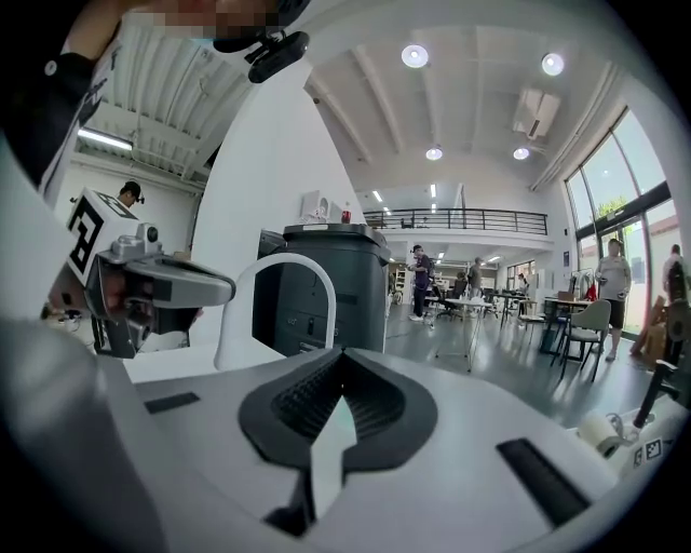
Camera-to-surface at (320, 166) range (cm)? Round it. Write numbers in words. two hundred thirty centimetres
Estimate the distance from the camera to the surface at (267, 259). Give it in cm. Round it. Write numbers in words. twenty-three centimetres
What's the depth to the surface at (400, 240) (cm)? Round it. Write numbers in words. five hundred eighty-eight centimetres
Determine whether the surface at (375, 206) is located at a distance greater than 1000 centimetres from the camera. no
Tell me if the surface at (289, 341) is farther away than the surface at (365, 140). no
